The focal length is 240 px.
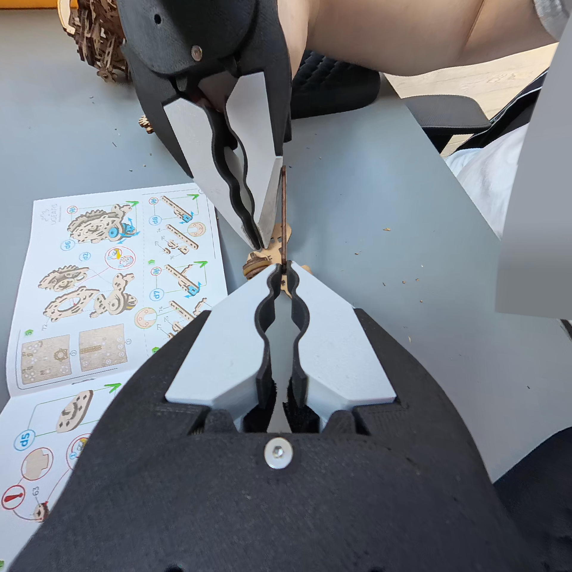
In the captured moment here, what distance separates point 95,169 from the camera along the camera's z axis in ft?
0.700

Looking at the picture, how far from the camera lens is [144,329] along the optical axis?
16.7 cm

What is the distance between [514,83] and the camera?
5.301ft

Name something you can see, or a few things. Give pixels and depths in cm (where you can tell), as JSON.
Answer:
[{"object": "grey table", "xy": [387, 192], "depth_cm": 24.1}, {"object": "open instruction booklet", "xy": [108, 278], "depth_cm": 17.8}, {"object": "assembled wooden model", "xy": [93, 40], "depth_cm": 21.5}, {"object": "black cushion", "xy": [334, 89], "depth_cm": 25.8}, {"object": "flat wooden plate", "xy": [278, 238]}, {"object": "thin slotted wooden strip", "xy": [283, 210], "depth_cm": 15.6}]

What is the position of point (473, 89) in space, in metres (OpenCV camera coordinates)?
(1.220, -1.274, 1.559)

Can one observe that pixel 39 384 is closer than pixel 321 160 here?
Yes

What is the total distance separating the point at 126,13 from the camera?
0.121 metres

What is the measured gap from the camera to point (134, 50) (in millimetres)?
128

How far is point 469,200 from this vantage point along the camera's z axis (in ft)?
0.815

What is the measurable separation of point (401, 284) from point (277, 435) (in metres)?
0.187

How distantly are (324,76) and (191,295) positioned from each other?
10.83 inches

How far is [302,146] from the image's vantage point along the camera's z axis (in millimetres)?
250

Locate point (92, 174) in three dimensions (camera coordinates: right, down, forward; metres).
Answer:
(-0.171, -0.098, 0.211)

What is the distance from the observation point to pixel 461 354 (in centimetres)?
19.1

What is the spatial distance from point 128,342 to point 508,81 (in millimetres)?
2595

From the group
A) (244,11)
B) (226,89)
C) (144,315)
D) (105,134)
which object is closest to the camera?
(244,11)

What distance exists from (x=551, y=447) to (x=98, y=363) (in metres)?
0.316

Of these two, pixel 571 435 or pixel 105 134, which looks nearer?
pixel 571 435
